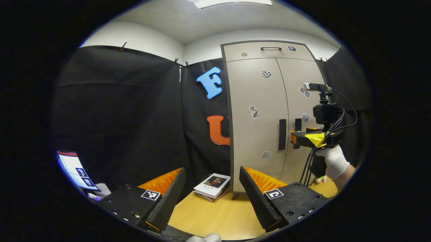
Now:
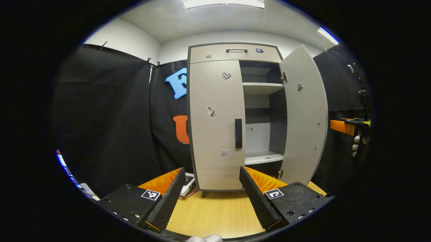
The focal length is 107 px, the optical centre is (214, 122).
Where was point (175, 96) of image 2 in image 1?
[208, 97]
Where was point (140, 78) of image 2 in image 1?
[170, 79]
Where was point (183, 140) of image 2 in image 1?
[217, 141]
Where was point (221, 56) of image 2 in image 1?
[257, 54]
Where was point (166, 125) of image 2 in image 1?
[200, 125]
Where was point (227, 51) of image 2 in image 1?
[261, 49]
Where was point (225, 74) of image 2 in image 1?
[264, 72]
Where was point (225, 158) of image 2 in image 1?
[266, 160]
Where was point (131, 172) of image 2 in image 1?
[160, 172]
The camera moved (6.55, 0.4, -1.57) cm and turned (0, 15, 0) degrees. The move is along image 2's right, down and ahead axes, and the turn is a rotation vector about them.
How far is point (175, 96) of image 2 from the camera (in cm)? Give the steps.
Same point in image 1: (208, 97)
Lens distortion: too large to triangulate
Depth ≈ 95.3 cm
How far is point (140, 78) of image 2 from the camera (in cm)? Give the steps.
Same point in image 1: (170, 79)
Lens distortion: too large to triangulate
Depth ≈ 78.6 cm
